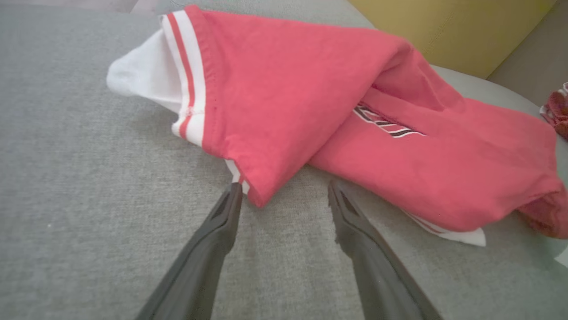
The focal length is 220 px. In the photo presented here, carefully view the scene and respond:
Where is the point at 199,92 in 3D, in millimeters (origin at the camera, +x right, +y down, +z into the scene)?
(-45, -41, 114)

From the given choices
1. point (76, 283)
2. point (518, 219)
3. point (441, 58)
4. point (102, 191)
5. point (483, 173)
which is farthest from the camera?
point (441, 58)

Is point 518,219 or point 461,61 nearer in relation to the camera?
point 518,219

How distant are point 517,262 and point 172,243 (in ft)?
0.71

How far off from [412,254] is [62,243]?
0.17 m

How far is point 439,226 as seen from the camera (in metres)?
0.11

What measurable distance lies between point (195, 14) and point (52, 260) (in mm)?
136

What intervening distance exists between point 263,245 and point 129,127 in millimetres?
105

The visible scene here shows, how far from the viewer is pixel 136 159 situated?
0.12 metres

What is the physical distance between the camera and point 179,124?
0.358 feet

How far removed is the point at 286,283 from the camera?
0.327ft

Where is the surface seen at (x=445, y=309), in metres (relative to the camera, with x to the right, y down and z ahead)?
(0.086, 0.075, 0.111)

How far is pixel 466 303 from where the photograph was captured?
0.12 m

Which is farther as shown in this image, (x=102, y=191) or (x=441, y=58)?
(x=441, y=58)

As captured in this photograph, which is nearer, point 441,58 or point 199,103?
point 199,103

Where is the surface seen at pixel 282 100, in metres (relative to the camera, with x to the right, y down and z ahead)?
(-0.001, -0.038, 0.118)

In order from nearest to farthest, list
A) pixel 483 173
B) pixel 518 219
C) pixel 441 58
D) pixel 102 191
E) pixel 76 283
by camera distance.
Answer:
pixel 76 283 → pixel 102 191 → pixel 483 173 → pixel 518 219 → pixel 441 58

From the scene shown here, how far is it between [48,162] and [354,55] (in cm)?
17.8

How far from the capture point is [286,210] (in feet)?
0.39

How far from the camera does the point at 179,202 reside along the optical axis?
0.11m

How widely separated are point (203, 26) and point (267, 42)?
3.6cm

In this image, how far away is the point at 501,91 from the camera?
1.285ft

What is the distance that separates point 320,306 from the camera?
0.10 metres
